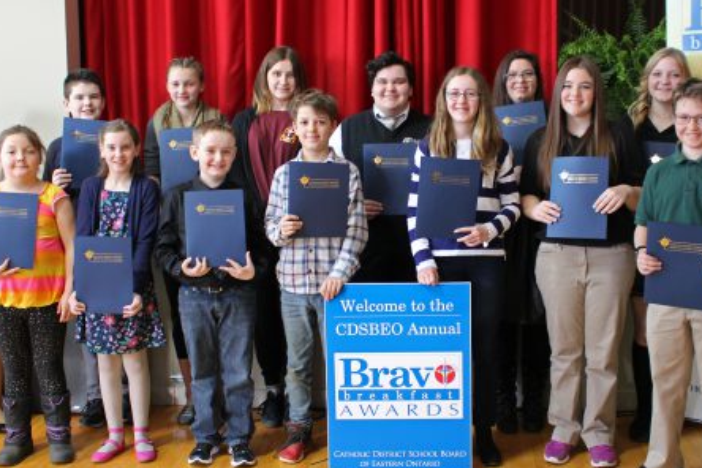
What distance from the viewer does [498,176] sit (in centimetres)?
312

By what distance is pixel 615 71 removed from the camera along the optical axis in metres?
3.60

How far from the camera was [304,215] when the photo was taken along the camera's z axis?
120 inches

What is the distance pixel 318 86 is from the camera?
4.11 meters

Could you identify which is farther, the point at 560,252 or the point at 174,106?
the point at 174,106

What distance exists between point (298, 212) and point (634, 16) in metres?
1.82

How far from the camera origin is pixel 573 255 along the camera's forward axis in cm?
308

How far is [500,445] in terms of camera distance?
3435 millimetres

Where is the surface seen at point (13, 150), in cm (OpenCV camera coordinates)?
(-125, -31, 327)

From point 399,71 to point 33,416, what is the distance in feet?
7.33

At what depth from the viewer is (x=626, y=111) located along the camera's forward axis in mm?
3566

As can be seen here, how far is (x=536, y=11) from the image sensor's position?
3.95m

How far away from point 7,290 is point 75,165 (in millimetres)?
570

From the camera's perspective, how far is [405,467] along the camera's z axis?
3.14 m

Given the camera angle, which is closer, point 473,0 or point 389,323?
point 389,323

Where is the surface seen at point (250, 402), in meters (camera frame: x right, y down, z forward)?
(-0.38, 0.63, 3.29)

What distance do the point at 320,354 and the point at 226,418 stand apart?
71 centimetres

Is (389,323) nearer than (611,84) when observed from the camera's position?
Yes

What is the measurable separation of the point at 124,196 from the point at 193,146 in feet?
1.05

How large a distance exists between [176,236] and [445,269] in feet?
3.23

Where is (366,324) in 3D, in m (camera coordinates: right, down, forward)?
(0.05, 0.33, 3.11)
